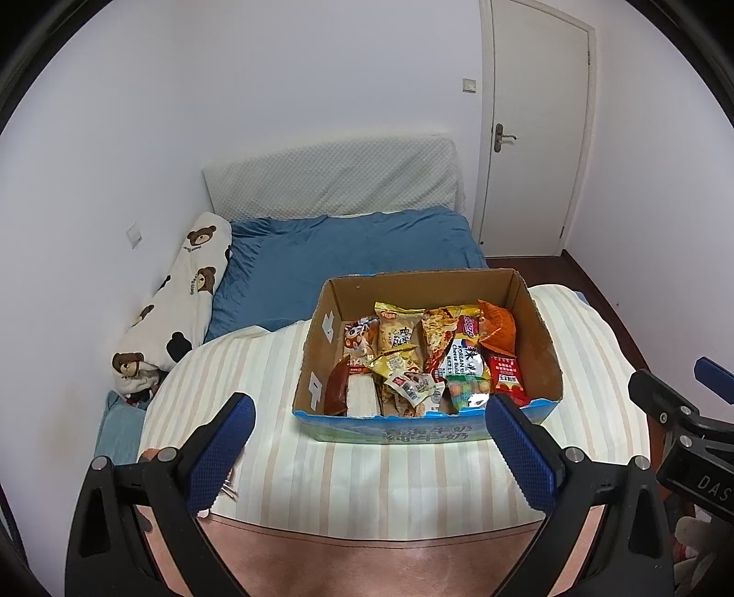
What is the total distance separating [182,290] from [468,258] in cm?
127.0

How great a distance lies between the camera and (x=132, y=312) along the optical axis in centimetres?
86.2

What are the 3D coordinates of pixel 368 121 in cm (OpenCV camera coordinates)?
(0.7, -104.7, 129.1)

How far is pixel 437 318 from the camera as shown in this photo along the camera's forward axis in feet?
1.587

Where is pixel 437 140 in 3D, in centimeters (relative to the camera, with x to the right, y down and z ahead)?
(39.3, -95.6, 132.7)

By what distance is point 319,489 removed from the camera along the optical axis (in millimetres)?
330

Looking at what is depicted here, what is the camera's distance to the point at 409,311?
0.493m

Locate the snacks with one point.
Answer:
(413, 358)

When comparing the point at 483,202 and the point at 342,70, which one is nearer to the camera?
the point at 342,70

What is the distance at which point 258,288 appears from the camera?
3.882 feet

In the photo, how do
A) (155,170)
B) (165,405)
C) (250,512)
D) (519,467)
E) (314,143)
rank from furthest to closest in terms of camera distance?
(314,143), (155,170), (165,405), (250,512), (519,467)

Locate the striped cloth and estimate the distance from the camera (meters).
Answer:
[367, 478], 0.339 meters

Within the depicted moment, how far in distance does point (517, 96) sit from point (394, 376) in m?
1.758

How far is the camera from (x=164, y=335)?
2.762 ft

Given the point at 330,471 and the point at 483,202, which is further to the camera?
the point at 483,202

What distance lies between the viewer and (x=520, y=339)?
16.30 inches

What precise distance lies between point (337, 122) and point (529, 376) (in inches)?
59.66

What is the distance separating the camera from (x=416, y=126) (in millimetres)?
1317

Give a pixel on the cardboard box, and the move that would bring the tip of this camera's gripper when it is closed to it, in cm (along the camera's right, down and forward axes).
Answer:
(321, 349), offset (-7.1, 2.4, 30.6)

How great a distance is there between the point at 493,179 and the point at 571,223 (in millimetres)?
851
